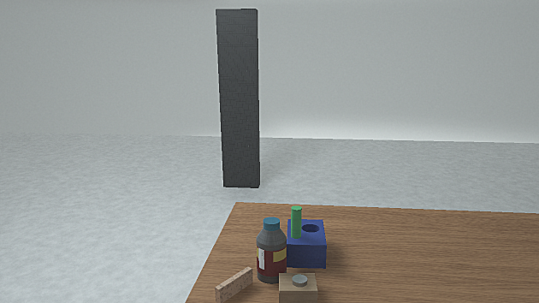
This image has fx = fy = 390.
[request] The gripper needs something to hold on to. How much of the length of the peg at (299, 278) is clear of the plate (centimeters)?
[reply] 0.8
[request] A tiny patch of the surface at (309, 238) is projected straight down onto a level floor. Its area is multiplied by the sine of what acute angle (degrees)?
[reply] 90
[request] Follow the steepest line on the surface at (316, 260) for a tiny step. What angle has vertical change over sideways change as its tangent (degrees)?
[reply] 90
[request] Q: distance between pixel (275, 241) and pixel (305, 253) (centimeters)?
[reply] 8.9
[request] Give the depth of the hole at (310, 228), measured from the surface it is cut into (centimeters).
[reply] 1.6
